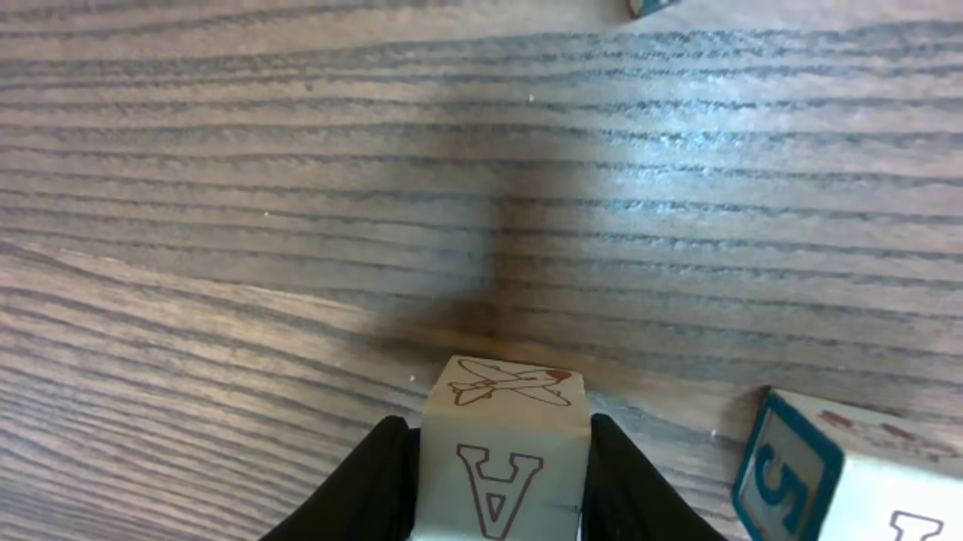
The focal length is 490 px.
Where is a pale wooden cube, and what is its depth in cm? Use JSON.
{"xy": [506, 430], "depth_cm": 8.2}
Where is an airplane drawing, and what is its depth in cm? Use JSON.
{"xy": [530, 382], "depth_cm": 10.2}
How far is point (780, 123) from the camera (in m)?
0.100
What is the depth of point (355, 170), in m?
0.114
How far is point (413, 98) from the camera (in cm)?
11.0
